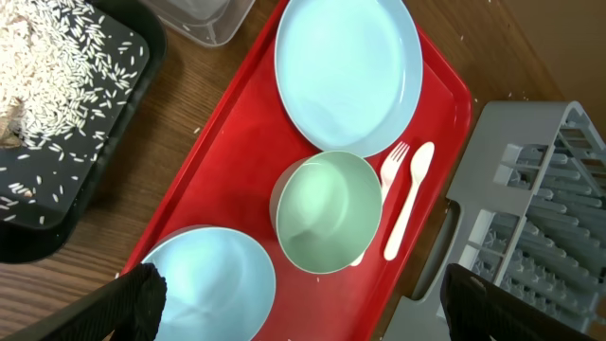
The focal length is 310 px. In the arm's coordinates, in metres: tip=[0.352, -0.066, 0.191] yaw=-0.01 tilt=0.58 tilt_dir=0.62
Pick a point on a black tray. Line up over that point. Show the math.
Black tray: at (28, 244)
Spot straight below the gripper: (194, 183)
Error right in the picture ≈ -0.114 m
Error up in the picture ≈ -0.033 m
Picture right, in the arm's axes = (cos(yaw), sin(yaw)) = (cos(-0.01), sin(-0.01)) = (1.000, -0.010)
Picture up, in the arm's axes = (-sin(yaw), cos(yaw)) = (0.010, 1.000)
Move = error right × picture right + error up × picture up = -0.114 × (1.000, -0.010) + (-0.033) × (0.010, 1.000) = (-0.114, -0.032) m
New position = tip + move = (0.352, -0.066) + (-0.114, -0.032) = (0.238, -0.098) m
Length of the move = √((-0.114)² + (-0.032)²) = 0.118 m
Lined up already (within 0.02 m)? 0.118 ≥ 0.02, so no
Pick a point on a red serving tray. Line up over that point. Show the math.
Red serving tray: at (329, 306)
Spot straight below the gripper: (194, 183)
Error right in the picture ≈ 0.148 m
Error up in the picture ≈ -0.159 m
Picture right, in the arm's axes = (cos(yaw), sin(yaw)) = (cos(-0.01), sin(-0.01)) = (1.000, -0.010)
Picture up, in the arm's axes = (-sin(yaw), cos(yaw)) = (0.010, 1.000)
Move = error right × picture right + error up × picture up = 0.148 × (1.000, -0.010) + (-0.159) × (0.010, 1.000) = (0.146, -0.160) m
New position = tip + move = (0.352, -0.066) + (0.146, -0.160) = (0.498, -0.226) m
Length of the move = √(0.146² + (-0.160)²) = 0.217 m
Lined up already (within 0.02 m)? 0.217 ≥ 0.02, so no
